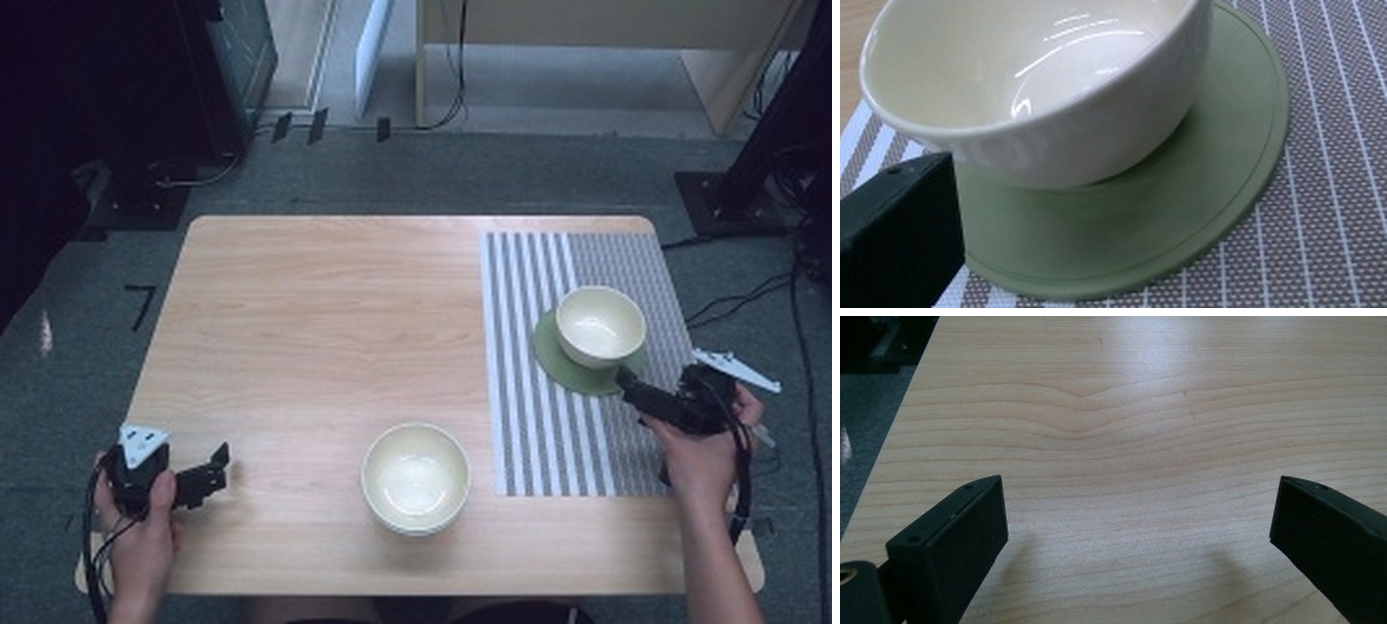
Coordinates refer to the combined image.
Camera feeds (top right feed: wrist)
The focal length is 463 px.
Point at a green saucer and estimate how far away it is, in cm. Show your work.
Position in the image: (1197, 191)
Opposite edges: (978, 272), (1287, 80)
Size in the image = sqrt((1287 - 978)^2 + (272 - 80)^2) = 364 px
Real size: about 13.7 cm
Distance = focal length * real size / size in the image = 463 * 13.7 / 364 = 17.4 cm
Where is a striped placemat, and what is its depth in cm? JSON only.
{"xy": [1334, 43], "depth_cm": 19.1}
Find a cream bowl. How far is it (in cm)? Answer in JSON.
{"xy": [1044, 33], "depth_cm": 20.9}
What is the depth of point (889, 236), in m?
0.068
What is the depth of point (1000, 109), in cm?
19.7
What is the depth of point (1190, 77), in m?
0.144
